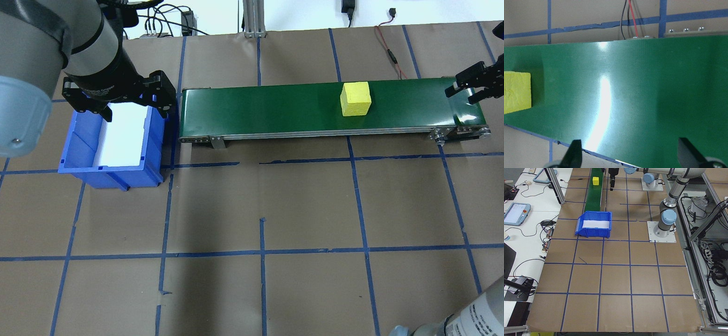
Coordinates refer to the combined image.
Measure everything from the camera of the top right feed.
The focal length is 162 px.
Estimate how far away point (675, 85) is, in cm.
16.9
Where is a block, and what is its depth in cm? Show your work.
Location: (516, 91)
Endpoints: (517, 72), (517, 110)
Span in pixels = 110 − 72 = 38 px
Physical span ≈ 6.2 cm
Depth = focal length × physical span ÷ span in pixels = 162 × 6.2 ÷ 38 = 26.4 cm
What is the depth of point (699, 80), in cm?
15.8
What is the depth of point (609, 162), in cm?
29.9
